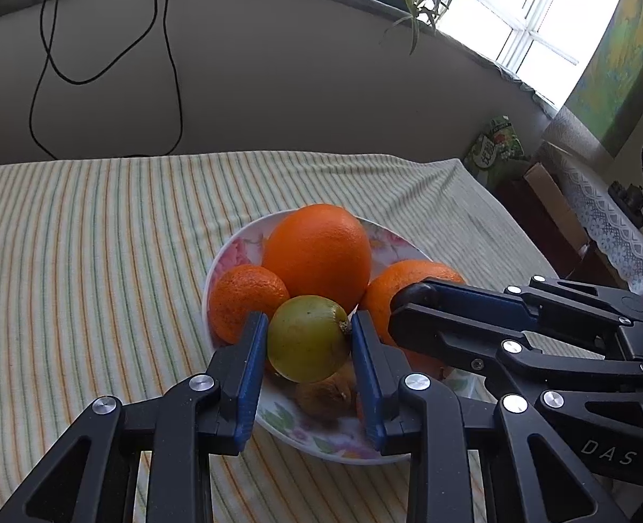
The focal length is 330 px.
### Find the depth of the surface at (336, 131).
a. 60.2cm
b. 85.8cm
a.

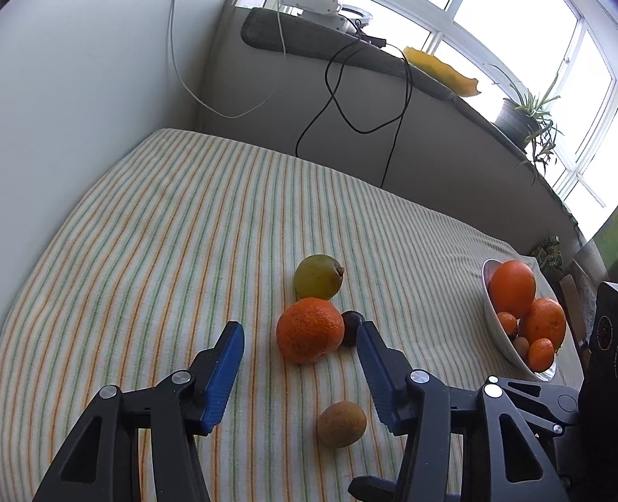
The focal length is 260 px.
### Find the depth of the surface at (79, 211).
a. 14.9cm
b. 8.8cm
a.

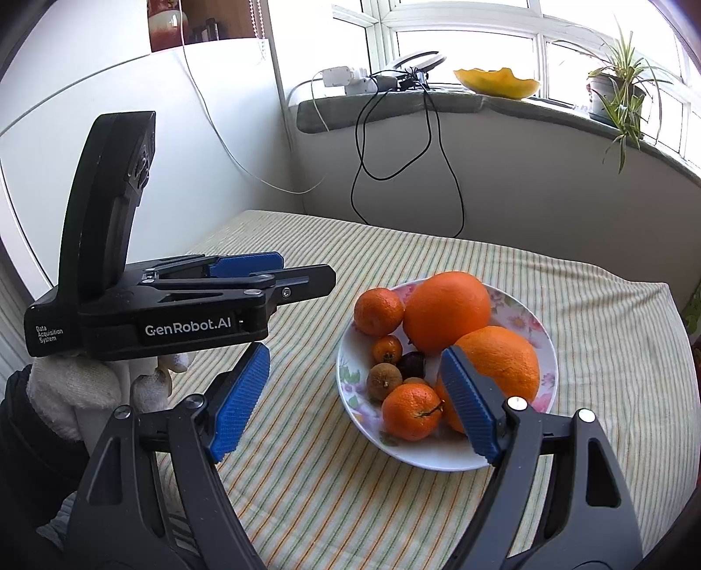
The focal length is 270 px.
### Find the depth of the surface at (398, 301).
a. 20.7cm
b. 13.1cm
a.

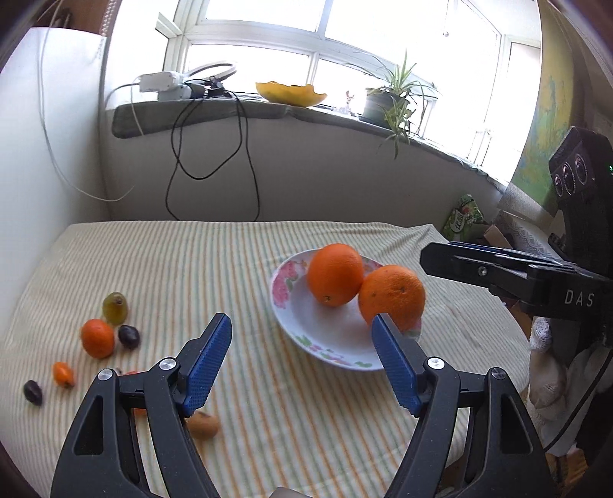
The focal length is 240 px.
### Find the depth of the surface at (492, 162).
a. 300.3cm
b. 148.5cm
b.

